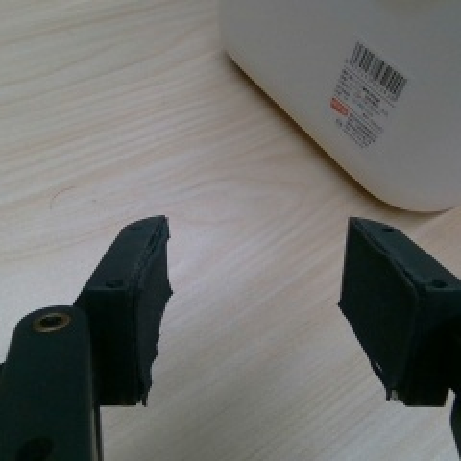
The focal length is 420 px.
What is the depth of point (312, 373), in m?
0.146
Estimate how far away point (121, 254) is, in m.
0.087
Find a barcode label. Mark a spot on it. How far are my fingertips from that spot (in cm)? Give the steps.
Where the fingertips would meet: pixel (258, 258), depth ≈ 11.4 cm
Barcode label: pixel (365, 62), depth ≈ 15.0 cm
Ahead = object depth − fingertip depth = 15.0 − 11.4 = 3.6 cm
Right of the fingertips ≈ 4.2 cm
Down from the fingertips ≈ -6.8 cm
Total distance = √(ahead² + right² + down²) = √(3.6² + 4.2² + (-6.8)²) = 8.8 cm
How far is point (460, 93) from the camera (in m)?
0.131
